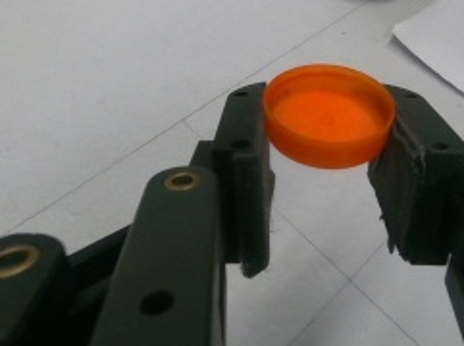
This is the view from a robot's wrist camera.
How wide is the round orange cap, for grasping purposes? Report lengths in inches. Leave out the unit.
1.2
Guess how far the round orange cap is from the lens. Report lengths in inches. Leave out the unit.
4.1
